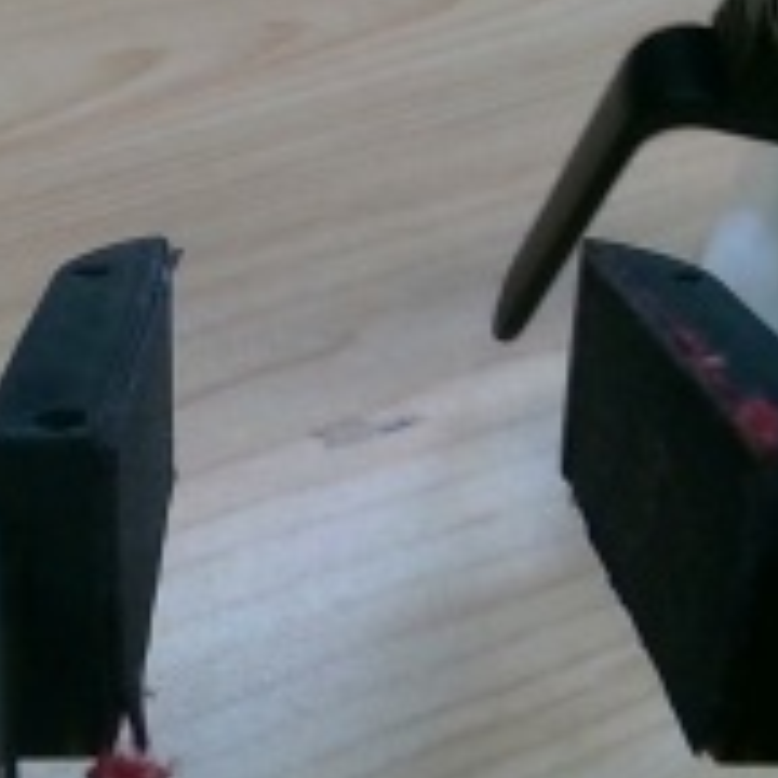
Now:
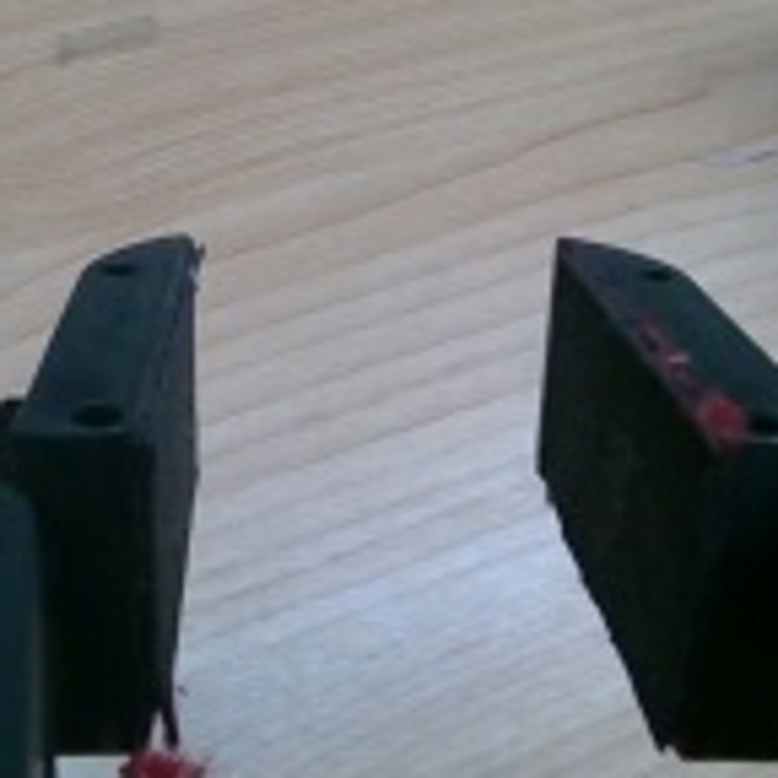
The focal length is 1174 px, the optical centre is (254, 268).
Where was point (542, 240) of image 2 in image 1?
hidden
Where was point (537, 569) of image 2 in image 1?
out of view
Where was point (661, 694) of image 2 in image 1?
on the gripper
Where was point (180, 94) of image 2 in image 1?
out of view
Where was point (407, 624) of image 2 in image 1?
out of view
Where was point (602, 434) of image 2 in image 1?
on the gripper
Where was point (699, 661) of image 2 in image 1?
on the gripper
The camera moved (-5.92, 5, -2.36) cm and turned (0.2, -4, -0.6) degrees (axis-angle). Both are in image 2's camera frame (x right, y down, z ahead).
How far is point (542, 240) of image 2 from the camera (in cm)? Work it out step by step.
In image 1: hidden, so can't triangulate
Depth by eye ≈ 20.3 cm
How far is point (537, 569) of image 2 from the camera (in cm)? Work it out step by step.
In image 1: out of view, so can't triangulate
Depth by eye ≈ 15.7 cm
